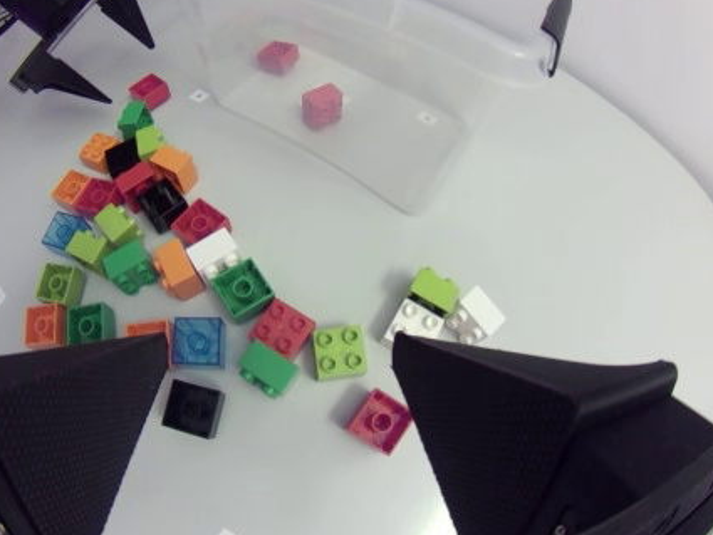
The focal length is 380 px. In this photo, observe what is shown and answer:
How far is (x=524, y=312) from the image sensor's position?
11.16 inches

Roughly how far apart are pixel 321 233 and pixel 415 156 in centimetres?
9.4

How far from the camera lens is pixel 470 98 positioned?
6.88 inches

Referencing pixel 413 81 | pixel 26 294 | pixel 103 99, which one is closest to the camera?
pixel 413 81

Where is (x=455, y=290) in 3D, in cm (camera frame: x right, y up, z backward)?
(6.6, -1.6, -24.9)

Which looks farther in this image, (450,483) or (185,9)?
(185,9)

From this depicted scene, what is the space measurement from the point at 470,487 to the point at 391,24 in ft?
0.571

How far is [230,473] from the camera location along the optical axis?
0.211 m

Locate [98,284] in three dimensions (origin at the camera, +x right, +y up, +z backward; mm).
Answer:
(-198, -16, -247)

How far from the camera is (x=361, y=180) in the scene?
30.6 cm

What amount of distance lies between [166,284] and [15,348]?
0.521 feet

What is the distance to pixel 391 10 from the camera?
0.469 feet

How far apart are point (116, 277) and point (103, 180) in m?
0.101

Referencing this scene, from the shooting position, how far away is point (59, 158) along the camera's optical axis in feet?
0.952

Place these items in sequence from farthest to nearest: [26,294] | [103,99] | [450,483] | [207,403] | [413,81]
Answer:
[103,99], [26,294], [207,403], [413,81], [450,483]

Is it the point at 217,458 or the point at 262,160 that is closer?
the point at 217,458

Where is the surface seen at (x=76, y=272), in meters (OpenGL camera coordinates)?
(-0.207, -0.007, -0.230)

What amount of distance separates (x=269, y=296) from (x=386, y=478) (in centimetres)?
14.5

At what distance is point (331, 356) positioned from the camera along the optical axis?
23.2 cm

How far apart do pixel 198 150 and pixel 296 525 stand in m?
0.313

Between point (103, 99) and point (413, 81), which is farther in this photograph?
point (103, 99)

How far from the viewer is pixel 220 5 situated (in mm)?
204

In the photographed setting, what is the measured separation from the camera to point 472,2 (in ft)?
0.843
